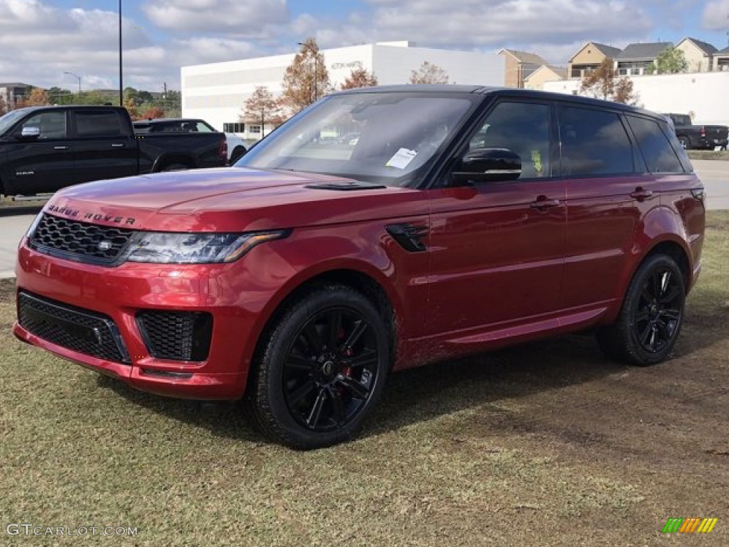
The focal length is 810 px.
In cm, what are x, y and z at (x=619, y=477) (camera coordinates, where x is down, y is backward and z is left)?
(93, -370, -116)

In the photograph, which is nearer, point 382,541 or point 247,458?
point 382,541

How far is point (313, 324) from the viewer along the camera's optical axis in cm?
379

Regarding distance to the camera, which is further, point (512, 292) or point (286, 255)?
point (512, 292)

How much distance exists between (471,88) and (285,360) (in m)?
2.14

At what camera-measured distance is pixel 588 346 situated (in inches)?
244

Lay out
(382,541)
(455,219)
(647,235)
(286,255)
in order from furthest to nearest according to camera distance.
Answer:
(647,235) → (455,219) → (286,255) → (382,541)

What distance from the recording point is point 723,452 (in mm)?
4067

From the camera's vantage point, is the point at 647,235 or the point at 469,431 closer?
the point at 469,431

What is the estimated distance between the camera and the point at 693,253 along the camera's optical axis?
600 cm

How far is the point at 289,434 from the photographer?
3.77 meters

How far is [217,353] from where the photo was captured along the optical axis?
3.52 metres

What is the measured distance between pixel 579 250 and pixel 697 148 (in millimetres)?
47291

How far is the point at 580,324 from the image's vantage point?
16.8ft

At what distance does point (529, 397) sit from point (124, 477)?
2431 mm

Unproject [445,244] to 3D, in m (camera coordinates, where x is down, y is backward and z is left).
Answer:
(-0.15, -4.22, -0.42)

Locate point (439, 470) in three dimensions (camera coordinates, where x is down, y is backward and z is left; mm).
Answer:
(897, -3692, -339)

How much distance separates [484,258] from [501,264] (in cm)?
15

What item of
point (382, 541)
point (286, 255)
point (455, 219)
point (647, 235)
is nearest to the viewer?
point (382, 541)

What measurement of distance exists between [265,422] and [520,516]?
3.99ft

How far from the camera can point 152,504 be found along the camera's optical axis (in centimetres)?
325

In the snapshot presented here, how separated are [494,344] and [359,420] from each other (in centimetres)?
102

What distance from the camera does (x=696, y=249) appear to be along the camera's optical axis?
6069 millimetres
